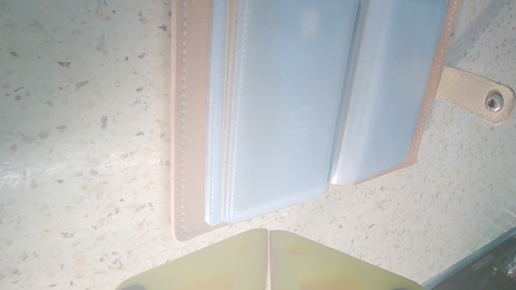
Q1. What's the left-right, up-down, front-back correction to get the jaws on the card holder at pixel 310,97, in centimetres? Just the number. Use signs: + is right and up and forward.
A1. (1.7, 1.2, 6.9)

